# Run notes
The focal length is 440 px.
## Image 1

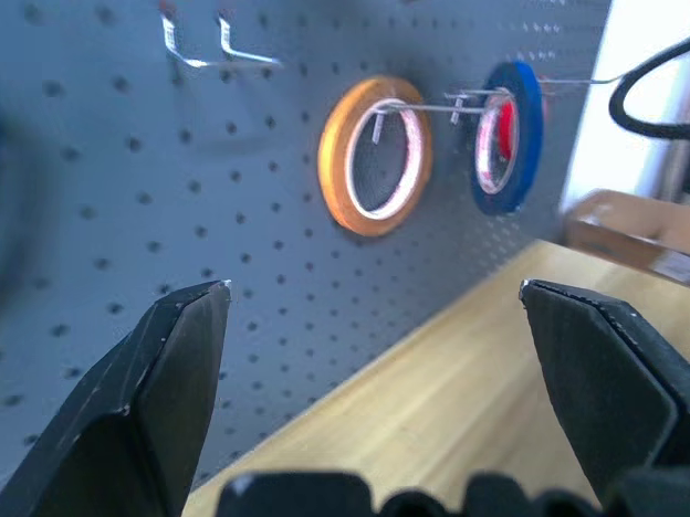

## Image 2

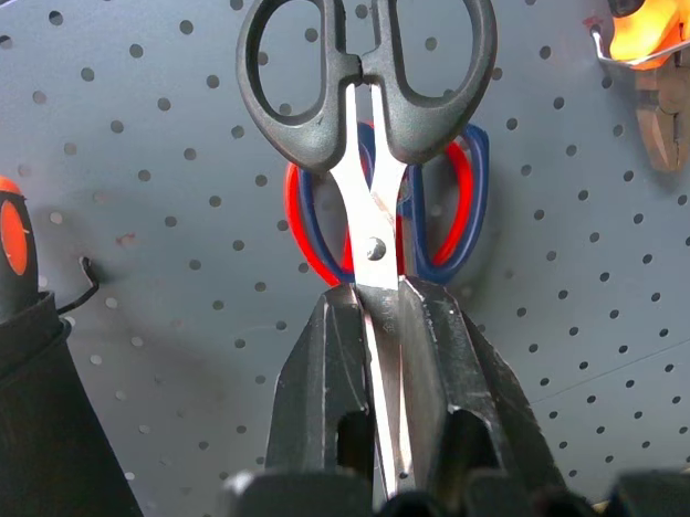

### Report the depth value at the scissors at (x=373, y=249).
It's about 10.0 cm away.

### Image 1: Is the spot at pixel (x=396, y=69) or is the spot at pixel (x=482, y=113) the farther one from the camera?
The spot at pixel (x=482, y=113) is more distant.

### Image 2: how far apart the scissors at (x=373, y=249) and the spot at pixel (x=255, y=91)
Roughly 4.6 cm in a straight line.

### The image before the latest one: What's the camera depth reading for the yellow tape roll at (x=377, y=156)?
Somewhere near 30.1 cm.

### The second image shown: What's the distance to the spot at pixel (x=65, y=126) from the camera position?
Maybe 19.9 cm.

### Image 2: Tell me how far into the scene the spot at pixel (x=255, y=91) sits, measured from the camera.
10.0 cm from the camera.

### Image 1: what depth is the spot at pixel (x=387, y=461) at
Roughly 30.9 cm.

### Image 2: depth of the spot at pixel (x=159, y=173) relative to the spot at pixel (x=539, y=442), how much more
The spot at pixel (x=159, y=173) sits 14.4 cm further back.

